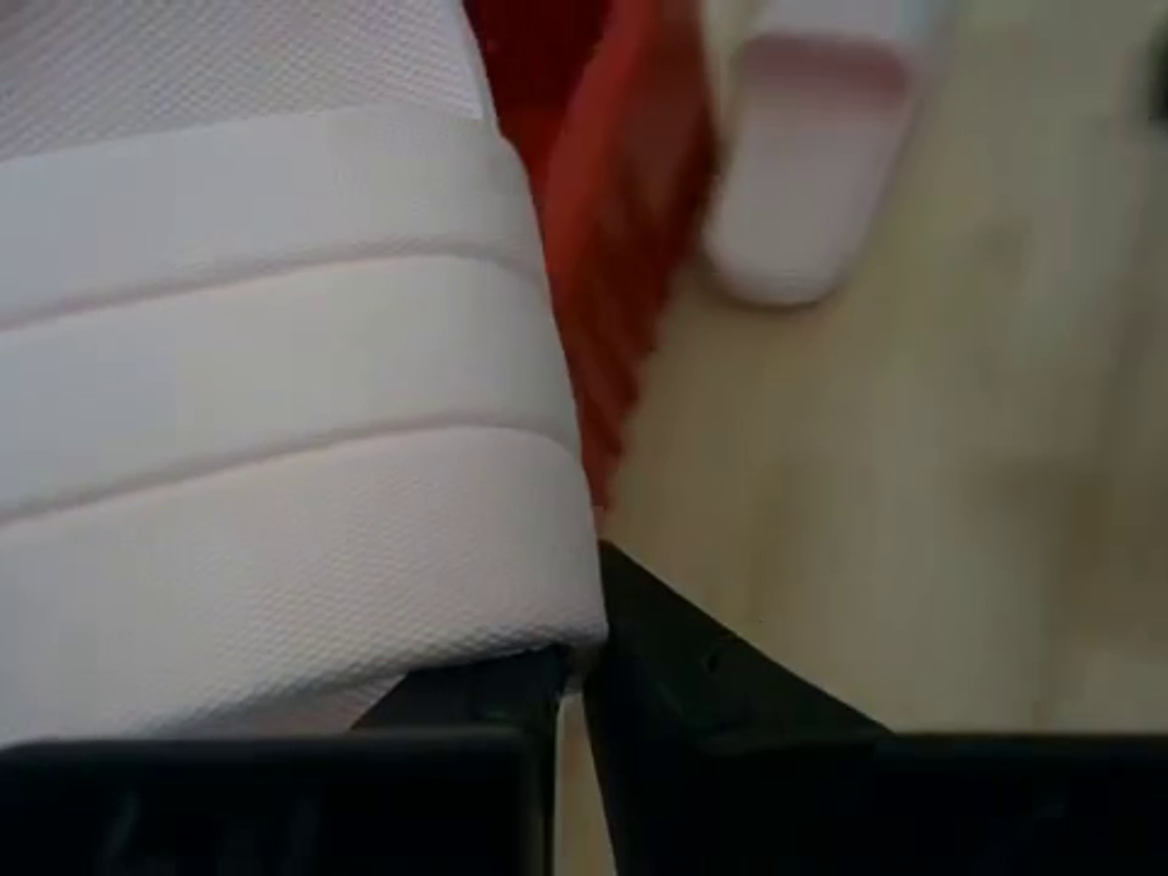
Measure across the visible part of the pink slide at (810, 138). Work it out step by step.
Actual span ≈ 9.5 cm
Endpoints: (738, 116), (894, 165)
Span in the image = √((894 − 738)² + (165 − 116)²) = 164 px
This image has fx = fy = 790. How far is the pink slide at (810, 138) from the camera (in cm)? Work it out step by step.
Distance = focal length × actual span ÷ span in the image = 790 × 9.5 ÷ 164 = 45.8 cm
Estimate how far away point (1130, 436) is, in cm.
35.8
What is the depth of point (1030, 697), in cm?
33.9
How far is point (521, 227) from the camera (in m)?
0.102
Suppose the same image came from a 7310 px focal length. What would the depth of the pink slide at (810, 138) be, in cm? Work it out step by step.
Distance = focal length × actual span ÷ span in the image = 7310 × 9.5 ÷ 164 = 423.4 cm
